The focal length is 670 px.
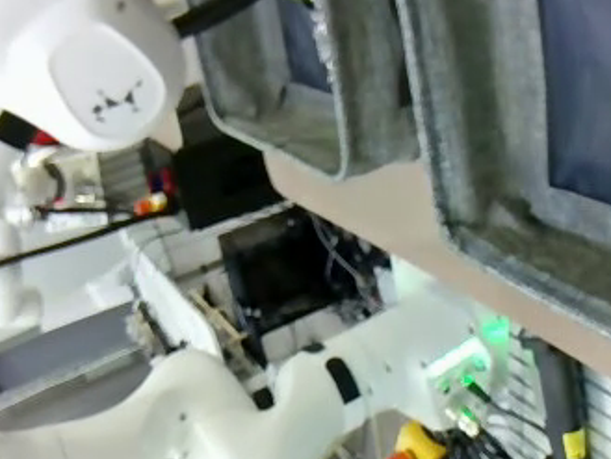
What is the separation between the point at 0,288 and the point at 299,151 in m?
1.183

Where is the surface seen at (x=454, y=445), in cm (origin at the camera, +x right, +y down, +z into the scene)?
(20.9, 30.0, 90.3)

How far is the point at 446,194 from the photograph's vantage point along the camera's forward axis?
42.0cm

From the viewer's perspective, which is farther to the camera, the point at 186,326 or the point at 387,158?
the point at 186,326

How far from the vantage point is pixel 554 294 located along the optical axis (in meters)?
0.354

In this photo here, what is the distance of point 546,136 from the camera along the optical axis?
1.345ft

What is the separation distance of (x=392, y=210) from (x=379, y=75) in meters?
0.165

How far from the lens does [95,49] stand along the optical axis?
1.083ft

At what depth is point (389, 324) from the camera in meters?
0.811

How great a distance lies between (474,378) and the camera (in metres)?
0.793

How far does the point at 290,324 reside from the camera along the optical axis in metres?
2.606

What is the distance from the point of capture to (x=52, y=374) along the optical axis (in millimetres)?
4878

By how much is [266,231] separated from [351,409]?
79.91 inches

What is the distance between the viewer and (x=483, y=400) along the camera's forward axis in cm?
79.1

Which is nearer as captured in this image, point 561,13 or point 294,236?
point 561,13

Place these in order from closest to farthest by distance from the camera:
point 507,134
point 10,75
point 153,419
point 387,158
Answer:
point 10,75 → point 507,134 → point 387,158 → point 153,419

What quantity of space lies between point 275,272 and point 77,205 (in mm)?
912

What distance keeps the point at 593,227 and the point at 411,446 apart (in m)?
0.663

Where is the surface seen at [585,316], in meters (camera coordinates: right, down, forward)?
(0.146, 0.043, 0.332)

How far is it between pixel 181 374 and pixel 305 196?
24.8cm

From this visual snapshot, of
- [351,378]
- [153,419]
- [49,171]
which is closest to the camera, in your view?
[153,419]

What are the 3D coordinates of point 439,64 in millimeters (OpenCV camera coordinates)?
(78, -100, 394)

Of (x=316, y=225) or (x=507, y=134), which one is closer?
(x=507, y=134)
